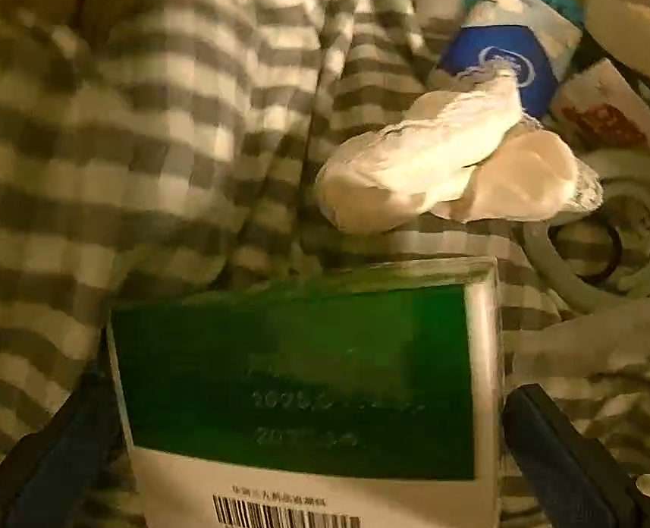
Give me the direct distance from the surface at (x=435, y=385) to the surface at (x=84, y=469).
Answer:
It comes to 7.6 centimeters.
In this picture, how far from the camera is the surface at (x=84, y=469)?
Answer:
Looks like 8.6 centimeters.
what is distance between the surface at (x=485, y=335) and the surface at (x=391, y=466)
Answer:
Roughly 3.0 centimeters.
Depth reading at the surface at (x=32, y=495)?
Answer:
Around 6.5 centimeters.
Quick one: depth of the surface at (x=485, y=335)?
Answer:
It's about 7.7 centimeters away.
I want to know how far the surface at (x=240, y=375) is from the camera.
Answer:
About 9.1 centimeters.
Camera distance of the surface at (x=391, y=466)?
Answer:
Roughly 8.2 centimeters from the viewpoint.
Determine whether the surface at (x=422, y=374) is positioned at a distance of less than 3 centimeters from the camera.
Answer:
No
